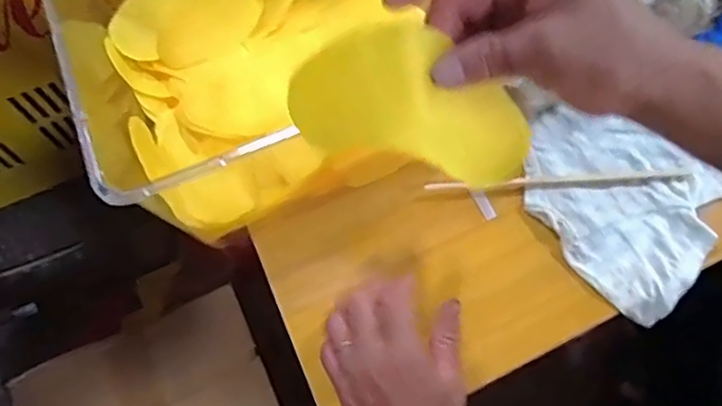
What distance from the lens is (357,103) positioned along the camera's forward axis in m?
0.280

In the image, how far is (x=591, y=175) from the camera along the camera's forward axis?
19.23 inches

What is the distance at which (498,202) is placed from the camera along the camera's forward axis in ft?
1.601

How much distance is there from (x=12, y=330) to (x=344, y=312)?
818 mm

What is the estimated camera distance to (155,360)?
0.772 metres

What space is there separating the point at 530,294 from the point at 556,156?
0.123m

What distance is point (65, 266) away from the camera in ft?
3.580

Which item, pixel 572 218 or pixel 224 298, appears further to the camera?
pixel 224 298

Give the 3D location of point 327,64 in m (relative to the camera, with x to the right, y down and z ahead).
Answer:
(-0.015, -0.065, 0.279)

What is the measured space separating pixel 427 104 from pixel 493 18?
0.172 ft

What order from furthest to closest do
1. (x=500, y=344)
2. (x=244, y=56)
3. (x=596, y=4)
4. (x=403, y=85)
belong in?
1. (x=244, y=56)
2. (x=500, y=344)
3. (x=403, y=85)
4. (x=596, y=4)

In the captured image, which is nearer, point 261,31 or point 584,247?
point 584,247

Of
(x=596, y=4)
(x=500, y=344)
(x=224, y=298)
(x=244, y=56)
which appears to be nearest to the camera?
(x=596, y=4)

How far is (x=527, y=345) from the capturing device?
454mm

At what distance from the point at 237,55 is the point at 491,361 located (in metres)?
0.342

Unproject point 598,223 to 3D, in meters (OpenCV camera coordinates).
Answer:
(0.194, 0.017, 0.464)

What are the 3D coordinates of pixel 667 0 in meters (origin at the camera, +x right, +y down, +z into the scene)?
(0.283, -0.187, 0.512)

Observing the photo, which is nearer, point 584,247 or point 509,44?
point 509,44

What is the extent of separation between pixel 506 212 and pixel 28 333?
873 mm

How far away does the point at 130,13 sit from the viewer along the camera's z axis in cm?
54.5

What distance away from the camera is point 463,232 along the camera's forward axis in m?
0.486

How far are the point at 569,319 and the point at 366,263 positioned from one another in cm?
16.7

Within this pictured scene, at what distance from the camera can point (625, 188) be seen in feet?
1.572
